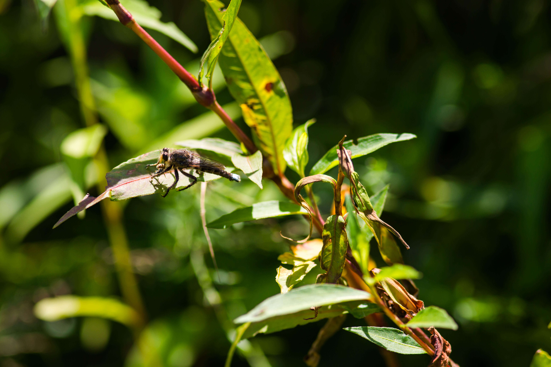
Q1. Looking at this picture, how long is the robber fly? Report lengths in meters. Answer in a sentence.
A1. The longest side of the robber fly is approximately 0.023 m.

Q2. In the real world, how long is the curled dried leaf at [361, 191]? Report lengths in meters. Answer in a sentence.
A2. The longest side of the curled dried leaf at [361, 191] is approximately 0.027 m.

